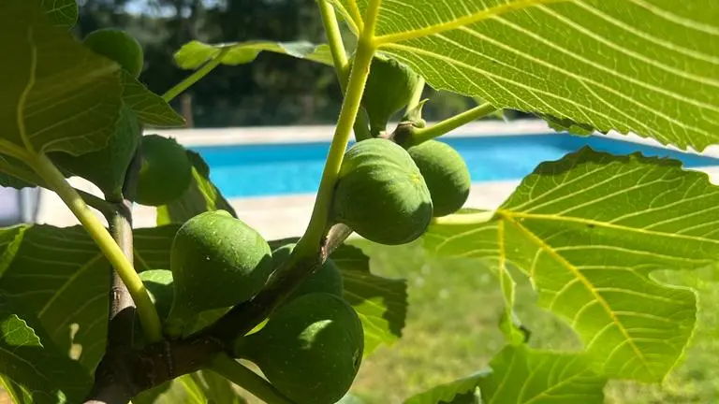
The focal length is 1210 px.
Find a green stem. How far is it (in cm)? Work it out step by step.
Position in the image: (336, 150)
Edge pixels: (306, 254), (370, 39)
Apparent size = √((370 - 306)² + (254 - 39)²) = 224 px
Physical size ≈ 8.8 cm
Distance = focal length × physical size / apparent size = 1210 × 8.8 / 224 = 47.5 cm
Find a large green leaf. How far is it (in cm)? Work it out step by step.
Position in the image: (248, 51)
Edge pixels: (175, 55), (329, 50)
Apparent size = √((329 - 175)² + (55 - 50)²) = 154 px
Physical size ≈ 9.8 cm
Distance = focal length × physical size / apparent size = 1210 × 9.8 / 154 = 77.0 cm
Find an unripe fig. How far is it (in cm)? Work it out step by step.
Position in the image: (214, 266)
Edge pixels: (167, 331), (247, 225)
Apparent size = √((247 - 167)² + (331 - 225)²) = 133 px
Physical size ≈ 5.1 cm
Distance = focal length × physical size / apparent size = 1210 × 5.1 / 133 = 46.4 cm
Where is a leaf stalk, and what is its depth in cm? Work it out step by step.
Position in the image: (103, 245)
Edge pixels: (41, 153), (161, 339)
Apparent size = √((161 - 41)² + (339 - 153)²) = 221 px
Physical size ≈ 8.4 cm
Distance = focal length × physical size / apparent size = 1210 × 8.4 / 221 = 46.0 cm
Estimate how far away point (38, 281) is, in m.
0.594
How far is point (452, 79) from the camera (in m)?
0.484
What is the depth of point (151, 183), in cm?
60.9
